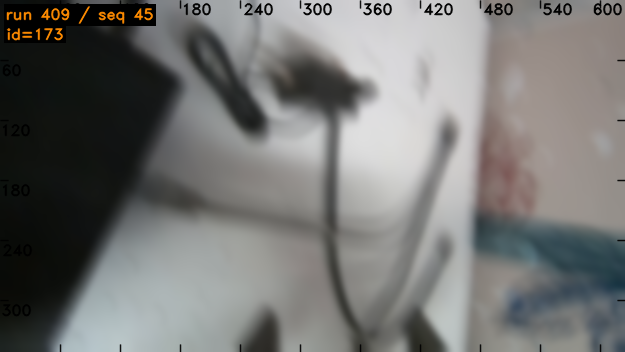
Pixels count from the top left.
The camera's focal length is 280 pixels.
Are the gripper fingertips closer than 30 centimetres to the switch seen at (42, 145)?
Yep.

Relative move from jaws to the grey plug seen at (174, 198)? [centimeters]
7.9 centimetres to the left, 1.3 centimetres up and 5.2 centimetres forward to reach the grey plug seen at (174, 198).

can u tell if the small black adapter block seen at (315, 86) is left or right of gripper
Going by the photo, left.

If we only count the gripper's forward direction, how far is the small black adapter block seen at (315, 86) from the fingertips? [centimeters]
11.6 centimetres more.

